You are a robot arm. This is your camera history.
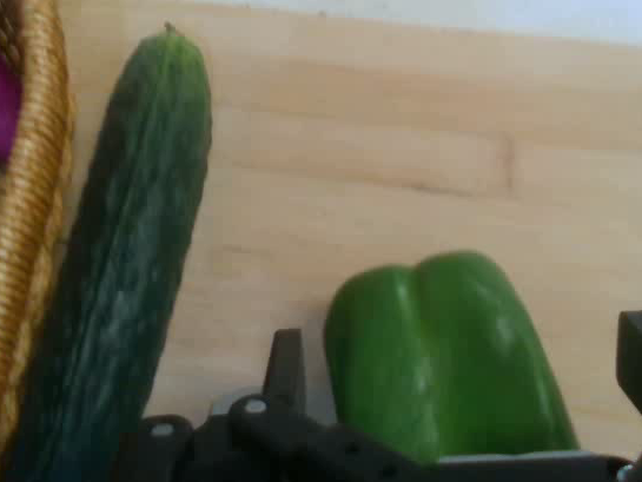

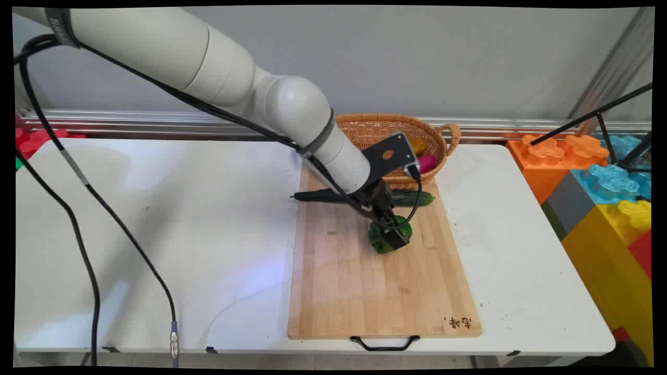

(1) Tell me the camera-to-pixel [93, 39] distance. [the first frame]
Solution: 290 mm
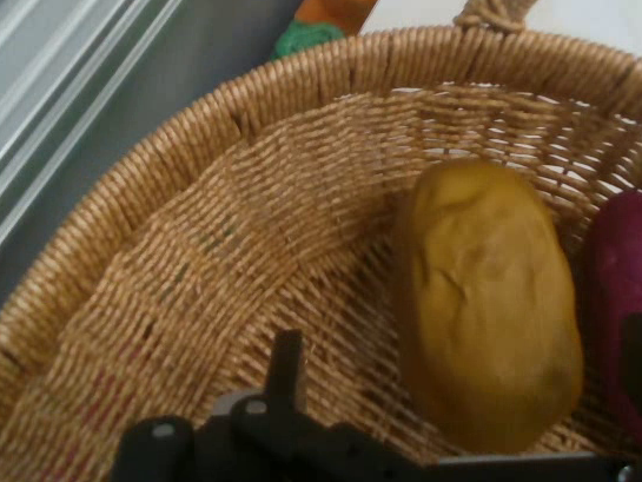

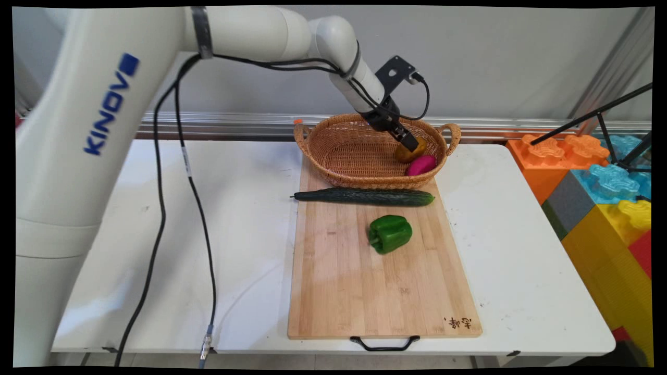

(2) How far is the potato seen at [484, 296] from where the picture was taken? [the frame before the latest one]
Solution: 211 mm
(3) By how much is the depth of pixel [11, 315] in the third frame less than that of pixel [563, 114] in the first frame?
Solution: 83 mm
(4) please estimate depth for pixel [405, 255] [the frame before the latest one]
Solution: 229 mm
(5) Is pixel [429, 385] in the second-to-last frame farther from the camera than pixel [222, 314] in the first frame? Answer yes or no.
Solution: no
